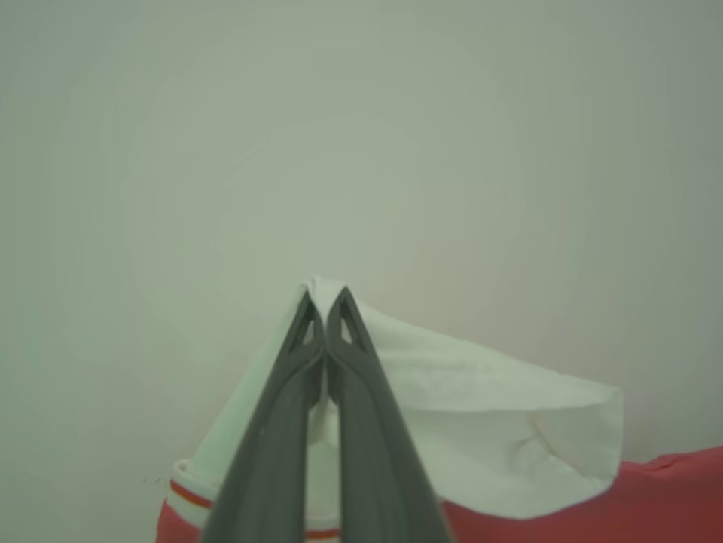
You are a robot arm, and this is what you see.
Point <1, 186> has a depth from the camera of 0.140 m.
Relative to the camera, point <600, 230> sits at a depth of 0.373 m.
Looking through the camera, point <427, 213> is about 0.304 m away.
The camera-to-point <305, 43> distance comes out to 0.251 m.
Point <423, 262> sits 0.300 m from the camera.
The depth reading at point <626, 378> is 0.363 m.
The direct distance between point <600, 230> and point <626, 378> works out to 0.144 m.
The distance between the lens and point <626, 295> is 0.381 m.
